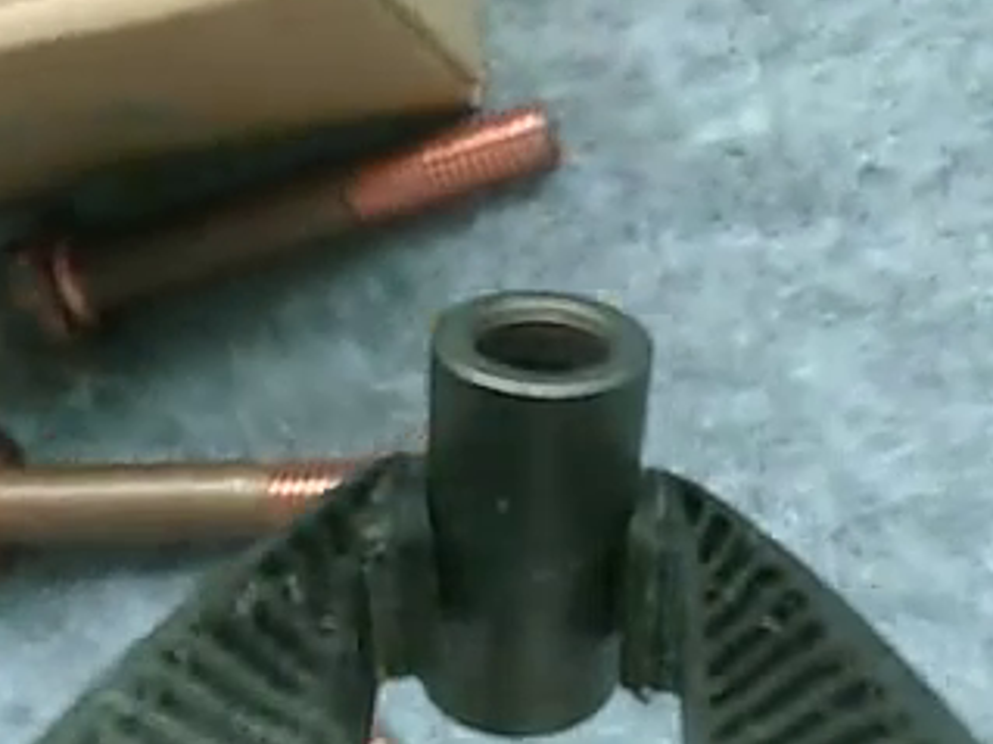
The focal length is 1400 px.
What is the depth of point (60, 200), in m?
0.20
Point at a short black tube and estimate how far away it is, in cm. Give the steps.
Position in the image: (536, 490)
Edges: (518, 736), (544, 294)
Span in the image = √((544 − 518)² + (736 − 294)²) = 443 px
Physical span ≈ 3.8 cm
Distance from the camera = focal length × physical span ÷ span in the image = 1400 × 3.8 ÷ 443 = 12.0 cm
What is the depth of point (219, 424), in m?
0.19
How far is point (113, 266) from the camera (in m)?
0.18
